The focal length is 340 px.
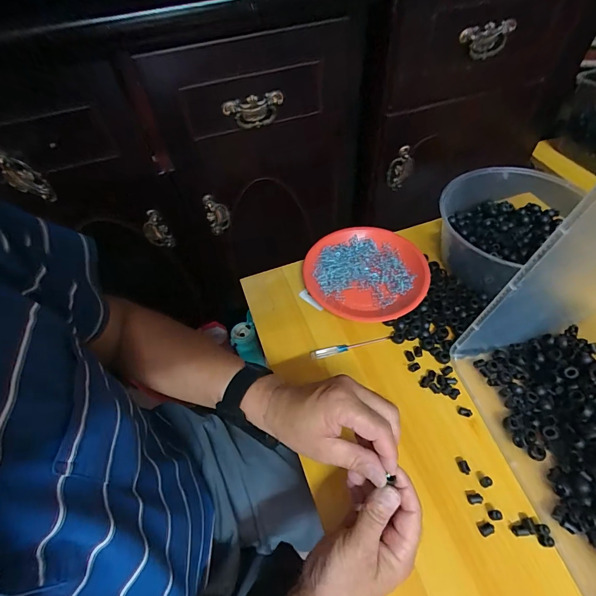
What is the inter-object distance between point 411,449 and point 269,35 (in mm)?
564

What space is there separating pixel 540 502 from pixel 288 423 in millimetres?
291

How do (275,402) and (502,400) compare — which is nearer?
(275,402)

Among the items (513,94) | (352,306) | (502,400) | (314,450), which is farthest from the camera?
(513,94)

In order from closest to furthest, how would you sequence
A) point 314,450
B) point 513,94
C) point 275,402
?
point 314,450, point 275,402, point 513,94

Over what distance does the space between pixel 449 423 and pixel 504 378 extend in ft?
0.319

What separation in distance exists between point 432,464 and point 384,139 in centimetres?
53.1

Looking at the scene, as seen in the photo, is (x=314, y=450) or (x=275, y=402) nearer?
(x=314, y=450)

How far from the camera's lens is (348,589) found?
27.7cm

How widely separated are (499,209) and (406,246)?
0.175 metres

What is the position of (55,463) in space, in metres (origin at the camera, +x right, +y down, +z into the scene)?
(-0.152, 0.104, 0.215)

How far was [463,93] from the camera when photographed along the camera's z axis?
22.44 inches

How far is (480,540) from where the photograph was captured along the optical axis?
0.356m

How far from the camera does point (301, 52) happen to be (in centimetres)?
48.6

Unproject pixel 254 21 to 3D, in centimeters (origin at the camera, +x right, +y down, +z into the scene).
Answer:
(-5.4, -34.9, 43.3)

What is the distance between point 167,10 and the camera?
379 mm

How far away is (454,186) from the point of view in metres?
0.560

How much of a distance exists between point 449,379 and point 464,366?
0.096 feet

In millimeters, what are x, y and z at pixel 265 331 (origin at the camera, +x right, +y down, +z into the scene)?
(-52, 52, 543)

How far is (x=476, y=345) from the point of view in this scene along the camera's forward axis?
0.461 m

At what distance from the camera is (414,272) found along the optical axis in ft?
1.816

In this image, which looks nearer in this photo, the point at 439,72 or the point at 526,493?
the point at 526,493

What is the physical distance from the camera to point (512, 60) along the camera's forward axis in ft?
1.768
